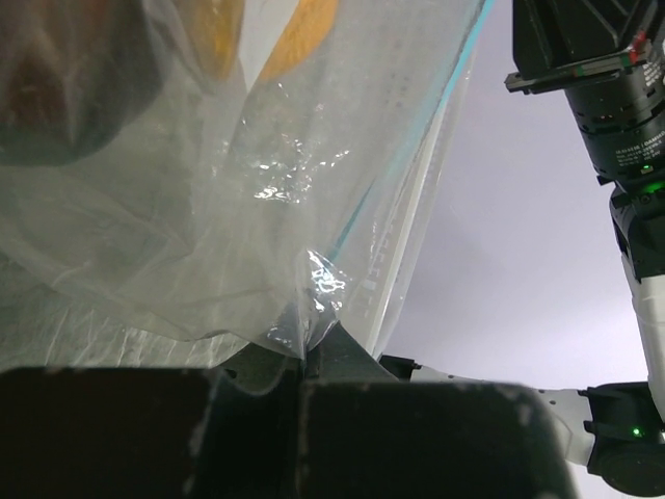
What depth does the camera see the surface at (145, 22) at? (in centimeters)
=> About 15.0 centimeters
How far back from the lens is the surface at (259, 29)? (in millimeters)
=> About 220 millimeters
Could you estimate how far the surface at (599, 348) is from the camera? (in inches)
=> About 28.3 inches
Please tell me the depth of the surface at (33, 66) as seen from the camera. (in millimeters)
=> About 121 millimeters
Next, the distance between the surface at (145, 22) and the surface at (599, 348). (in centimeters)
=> About 83.2 centimeters
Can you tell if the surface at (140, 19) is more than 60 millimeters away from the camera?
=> Yes
